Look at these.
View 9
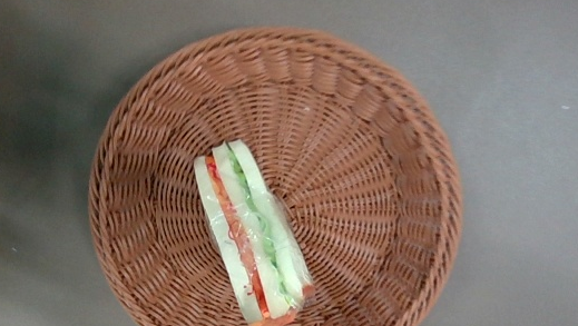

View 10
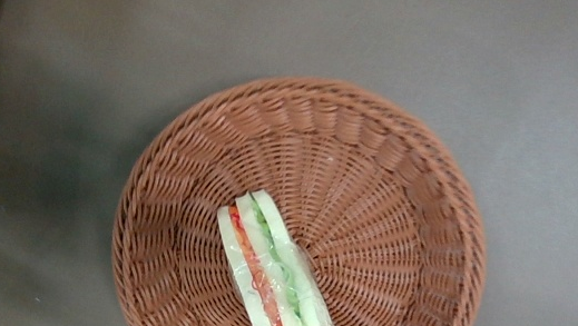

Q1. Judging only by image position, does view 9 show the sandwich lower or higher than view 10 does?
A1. higher

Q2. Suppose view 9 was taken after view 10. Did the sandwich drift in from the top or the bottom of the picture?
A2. the bottom

